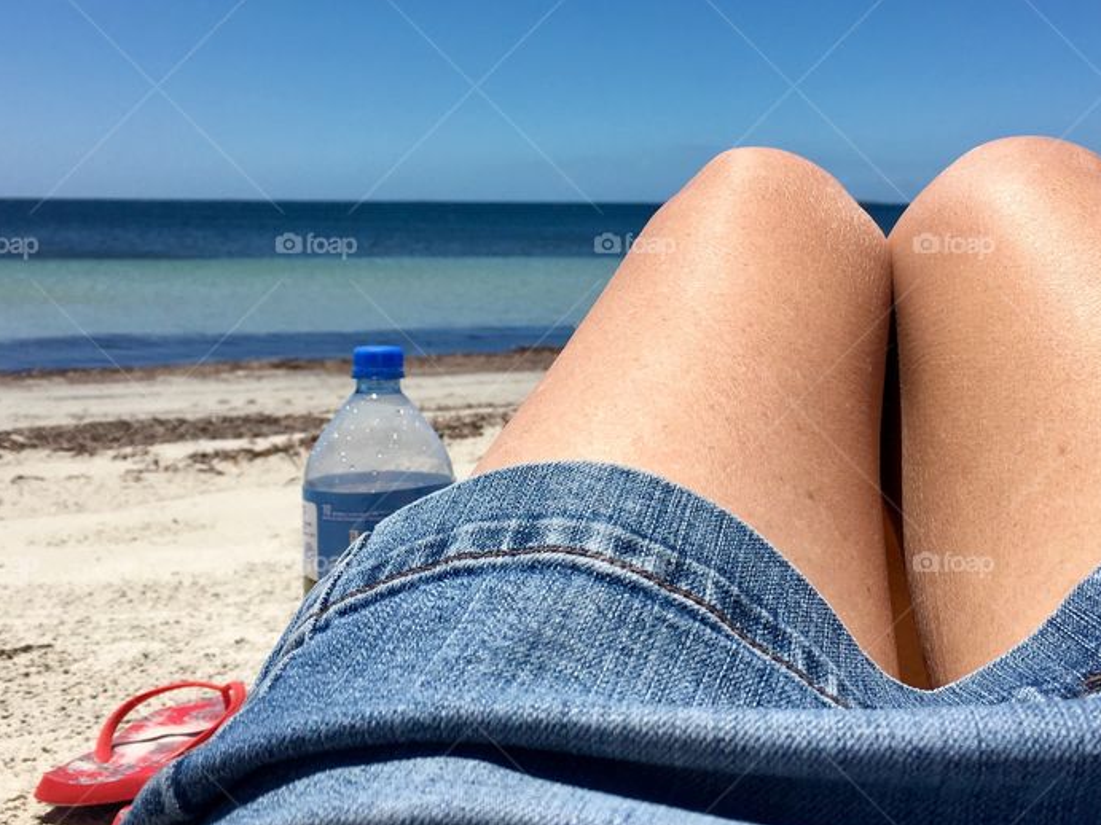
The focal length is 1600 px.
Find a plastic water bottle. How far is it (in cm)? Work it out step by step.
Pixel: (368, 461)
Opposite edges: (308, 588), (400, 349)
Apparent span = √((400 - 308)² + (588 - 349)²) = 256 px
Actual span ≈ 16.9 cm
Distance = focal length · actual span / apparent span = 1600 · 16.9 / 256 = 105.6 cm
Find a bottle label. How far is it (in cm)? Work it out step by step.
Pixel: (332, 527)
Opposite edges: (303, 574), (357, 494)
Apparent span = √((357 - 303)² + (574 - 494)²) = 97 px
Actual span ≈ 4.7 cm
Distance = focal length · actual span / apparent span = 1600 · 4.7 / 97 = 77.5 cm
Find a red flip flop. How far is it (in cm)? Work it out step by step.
Pixel: (139, 746)
Opposite edges: (43, 803), (242, 684)
Apparent span = √((242 - 43)² + (803 - 684)²) = 232 px
Actual span ≈ 11.7 cm
Distance = focal length · actual span / apparent span = 1600 · 11.7 / 232 = 80.7 cm
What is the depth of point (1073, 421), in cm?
59.1
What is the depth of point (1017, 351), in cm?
62.9
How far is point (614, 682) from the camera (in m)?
0.449
